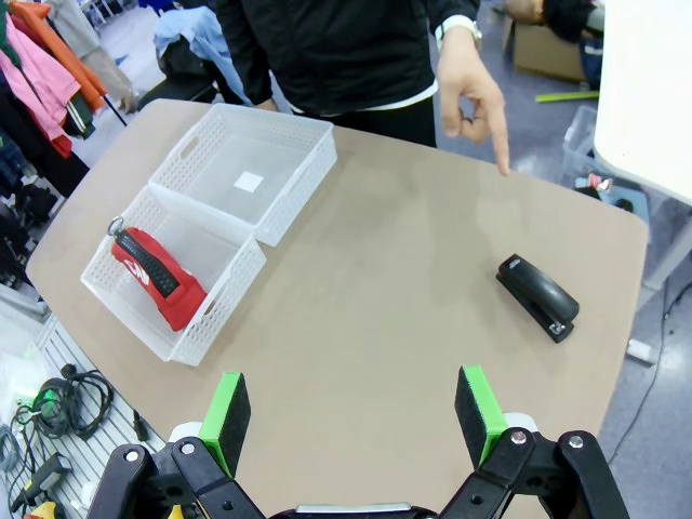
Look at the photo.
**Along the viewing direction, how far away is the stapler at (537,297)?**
415 millimeters

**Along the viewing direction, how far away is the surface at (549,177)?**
1602 millimeters

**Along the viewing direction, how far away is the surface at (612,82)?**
614 millimeters

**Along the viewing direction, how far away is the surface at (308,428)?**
456 millimeters

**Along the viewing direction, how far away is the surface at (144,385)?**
539 millimeters

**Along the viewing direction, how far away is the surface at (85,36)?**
1859 millimeters

